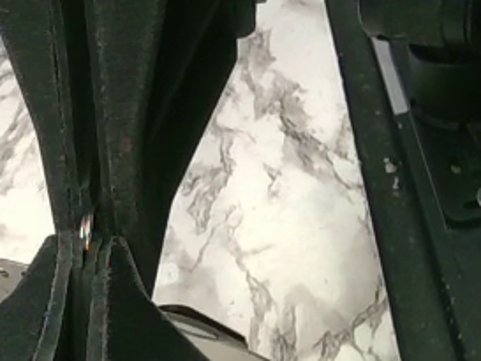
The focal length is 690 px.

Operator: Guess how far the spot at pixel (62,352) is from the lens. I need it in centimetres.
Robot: ~8.2 cm
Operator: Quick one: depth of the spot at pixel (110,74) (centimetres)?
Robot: ~14.0 cm
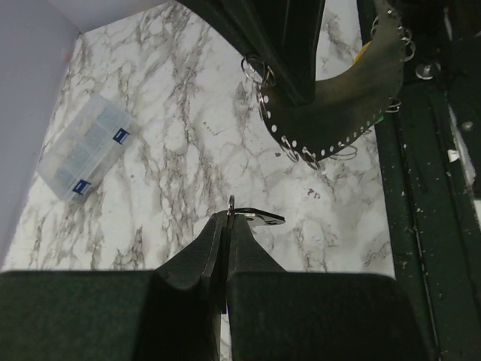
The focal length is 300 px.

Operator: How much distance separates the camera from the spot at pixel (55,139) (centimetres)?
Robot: ~67.5 cm
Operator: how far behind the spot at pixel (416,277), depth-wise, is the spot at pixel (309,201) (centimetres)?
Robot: ~7.3 cm
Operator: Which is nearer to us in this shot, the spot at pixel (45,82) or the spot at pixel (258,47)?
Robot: the spot at pixel (258,47)
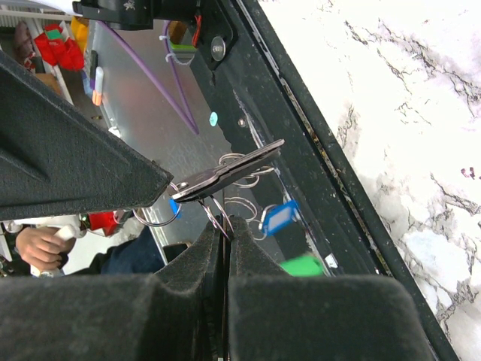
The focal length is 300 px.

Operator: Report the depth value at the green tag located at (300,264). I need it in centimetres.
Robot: ~37.5 cm
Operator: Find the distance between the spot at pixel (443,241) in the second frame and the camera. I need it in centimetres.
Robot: ~33.5 cm
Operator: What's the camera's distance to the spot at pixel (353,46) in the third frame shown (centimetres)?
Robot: ~25.8 cm
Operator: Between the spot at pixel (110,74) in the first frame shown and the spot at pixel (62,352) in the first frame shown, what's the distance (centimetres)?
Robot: ~7.2 cm
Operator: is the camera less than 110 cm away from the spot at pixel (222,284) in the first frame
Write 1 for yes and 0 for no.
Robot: 1
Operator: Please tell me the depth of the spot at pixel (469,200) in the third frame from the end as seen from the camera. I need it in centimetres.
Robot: ~45.0 cm
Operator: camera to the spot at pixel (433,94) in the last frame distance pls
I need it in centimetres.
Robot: ~22.1 cm
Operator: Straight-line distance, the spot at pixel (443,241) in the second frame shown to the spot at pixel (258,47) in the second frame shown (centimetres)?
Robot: ~31.6 cm
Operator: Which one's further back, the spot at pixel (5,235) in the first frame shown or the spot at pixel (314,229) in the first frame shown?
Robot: the spot at pixel (5,235) in the first frame shown
